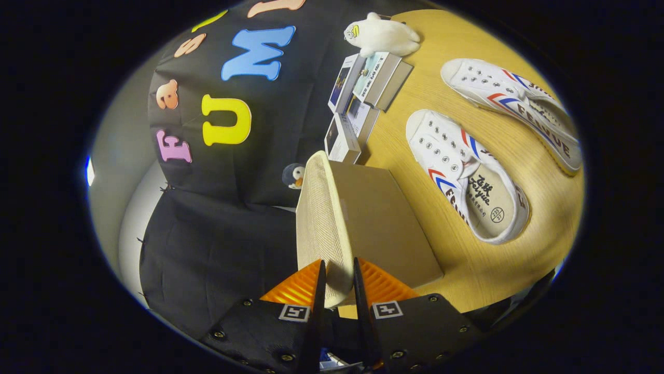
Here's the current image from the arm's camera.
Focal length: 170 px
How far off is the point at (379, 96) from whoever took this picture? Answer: Around 0.331 metres
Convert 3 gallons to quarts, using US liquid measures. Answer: Three US gallons equal 12 US quarts.
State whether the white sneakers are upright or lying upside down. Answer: Upright, soles down
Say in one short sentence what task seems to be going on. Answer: The gripper seems to be grasping or handling the edge of a beige box-like object.
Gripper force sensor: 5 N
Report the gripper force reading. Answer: 5 N
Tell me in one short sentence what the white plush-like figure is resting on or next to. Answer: It is at the end of the group of small boxes or books on the wooden surface.
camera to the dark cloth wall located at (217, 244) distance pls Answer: Around 0.783 metres
